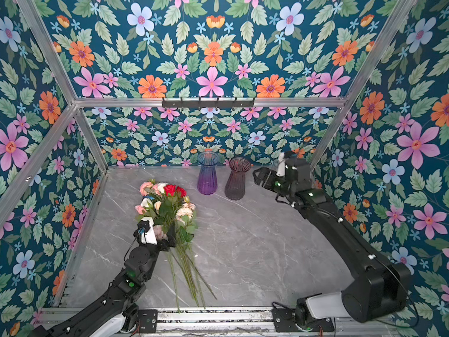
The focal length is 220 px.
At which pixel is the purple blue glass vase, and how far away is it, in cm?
(207, 177), 99.8 cm
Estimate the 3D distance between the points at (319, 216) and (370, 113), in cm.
60.6
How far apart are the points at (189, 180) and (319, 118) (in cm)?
70.1
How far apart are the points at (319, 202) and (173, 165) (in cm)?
84.8
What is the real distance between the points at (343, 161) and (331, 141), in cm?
13.4
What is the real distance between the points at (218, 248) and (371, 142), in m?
0.738
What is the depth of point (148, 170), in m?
1.220
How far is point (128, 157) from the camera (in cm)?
121.0
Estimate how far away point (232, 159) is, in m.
0.967
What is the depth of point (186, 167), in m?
1.234
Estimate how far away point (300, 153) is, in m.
1.188
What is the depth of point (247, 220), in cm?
101.3
